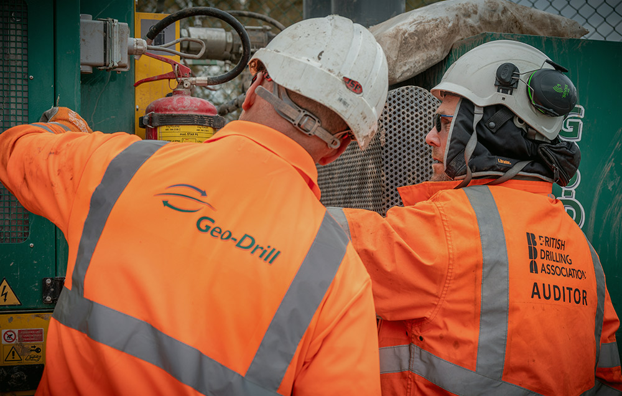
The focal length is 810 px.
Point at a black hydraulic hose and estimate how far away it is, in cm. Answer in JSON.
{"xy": [218, 15], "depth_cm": 184.0}
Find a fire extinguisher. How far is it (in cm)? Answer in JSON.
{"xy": [181, 103], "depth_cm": 181.9}
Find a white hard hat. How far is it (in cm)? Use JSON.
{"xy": [513, 83], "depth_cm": 165.9}
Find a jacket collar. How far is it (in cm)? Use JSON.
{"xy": [440, 186], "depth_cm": 170.2}
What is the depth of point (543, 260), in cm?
155.6
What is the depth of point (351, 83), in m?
1.365
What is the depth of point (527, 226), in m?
1.567
